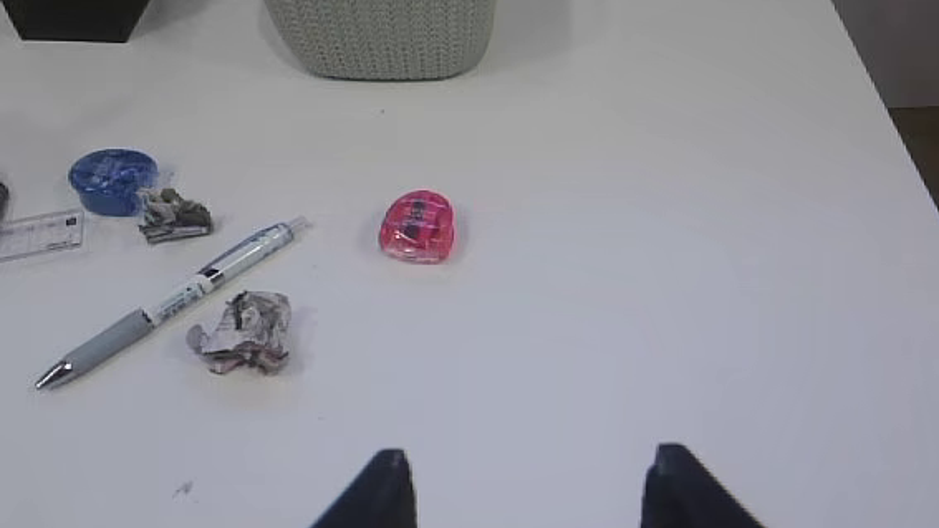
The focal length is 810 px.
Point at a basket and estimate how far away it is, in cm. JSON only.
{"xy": [385, 7], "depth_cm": 47.3}
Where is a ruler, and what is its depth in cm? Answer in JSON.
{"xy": [57, 230], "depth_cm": 43.0}
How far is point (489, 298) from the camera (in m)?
0.417
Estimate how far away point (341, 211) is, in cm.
45.6
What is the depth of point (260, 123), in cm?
50.1
